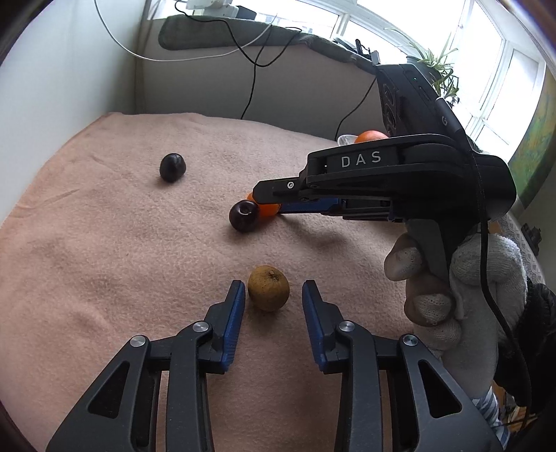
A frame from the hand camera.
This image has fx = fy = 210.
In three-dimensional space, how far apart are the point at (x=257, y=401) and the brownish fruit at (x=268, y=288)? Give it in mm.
Straight line: 67 millimeters.
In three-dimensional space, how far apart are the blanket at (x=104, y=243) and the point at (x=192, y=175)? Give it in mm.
Straight line: 109 millimeters.
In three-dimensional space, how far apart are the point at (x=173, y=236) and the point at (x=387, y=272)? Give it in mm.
Straight line: 152 millimeters.
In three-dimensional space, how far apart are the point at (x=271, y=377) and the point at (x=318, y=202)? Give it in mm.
Straight line: 131 millimeters.
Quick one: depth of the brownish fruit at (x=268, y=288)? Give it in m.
I'd estimate 0.117 meters.
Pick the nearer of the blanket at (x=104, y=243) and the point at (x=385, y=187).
Going with the point at (x=385, y=187).
